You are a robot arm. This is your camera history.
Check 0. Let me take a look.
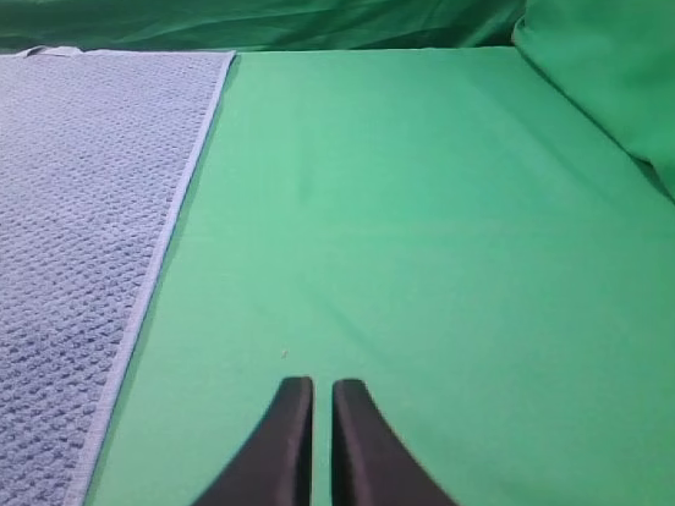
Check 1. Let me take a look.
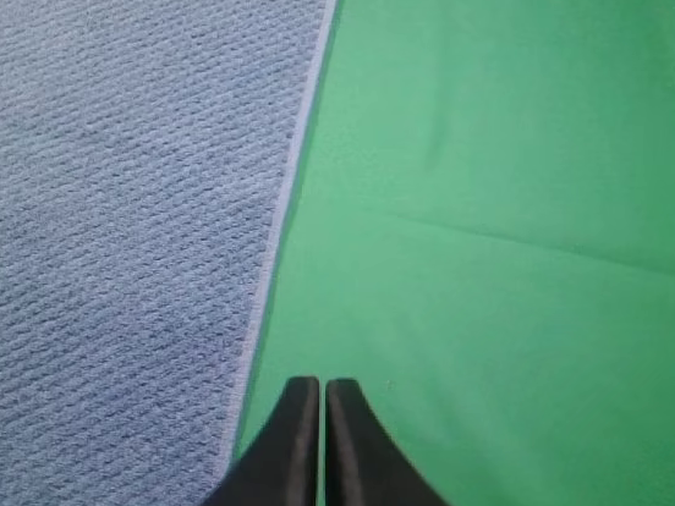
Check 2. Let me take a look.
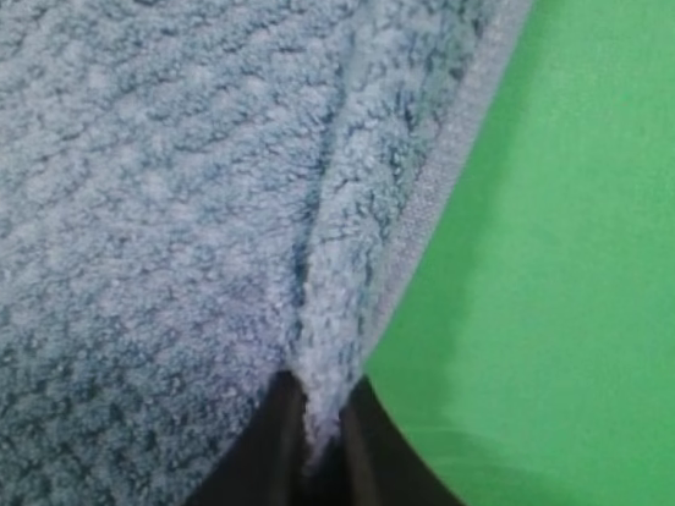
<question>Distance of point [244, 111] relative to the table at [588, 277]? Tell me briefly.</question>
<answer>~7.2cm</answer>
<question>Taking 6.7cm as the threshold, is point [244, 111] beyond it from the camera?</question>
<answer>yes</answer>
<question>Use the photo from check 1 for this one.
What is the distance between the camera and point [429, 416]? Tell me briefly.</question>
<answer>Approximately 38.5cm.</answer>
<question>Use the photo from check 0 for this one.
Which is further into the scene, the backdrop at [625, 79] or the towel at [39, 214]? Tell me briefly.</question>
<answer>The backdrop sits farther back.</answer>
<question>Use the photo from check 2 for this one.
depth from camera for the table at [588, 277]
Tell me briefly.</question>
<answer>It's 13.5cm away.</answer>
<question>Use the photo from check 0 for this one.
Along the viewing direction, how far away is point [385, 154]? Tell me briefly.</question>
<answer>Point [385, 154] sits about 50.9cm away.</answer>
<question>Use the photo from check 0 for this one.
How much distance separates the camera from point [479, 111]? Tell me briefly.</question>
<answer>Around 56.8cm.</answer>
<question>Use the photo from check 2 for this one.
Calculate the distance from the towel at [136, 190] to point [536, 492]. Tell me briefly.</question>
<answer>Roughly 9.7cm.</answer>
